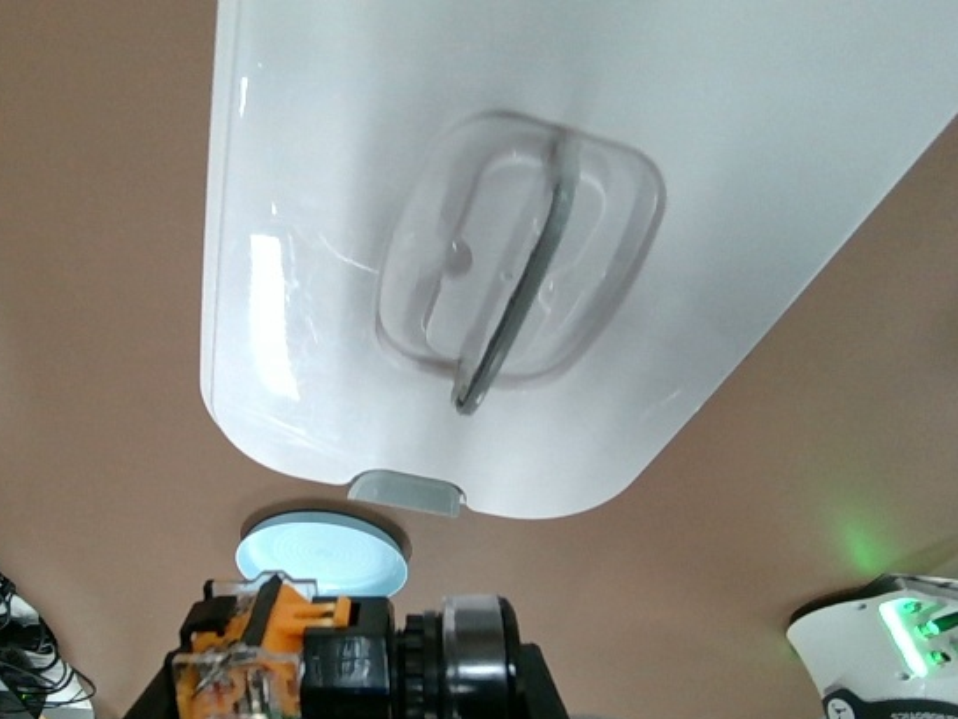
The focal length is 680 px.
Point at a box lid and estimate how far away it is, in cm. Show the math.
Pixel: (344, 211)
Endpoints: (204, 259), (827, 259)
Apparent span = 827 − 204 = 623 px
Real span ≈ 24.5 cm
Distance from the camera = focal length × real span / apparent span = 680 × 24.5 / 623 = 26.7 cm
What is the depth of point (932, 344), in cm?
47.8
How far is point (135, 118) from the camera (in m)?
0.383
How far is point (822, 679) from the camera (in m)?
0.752
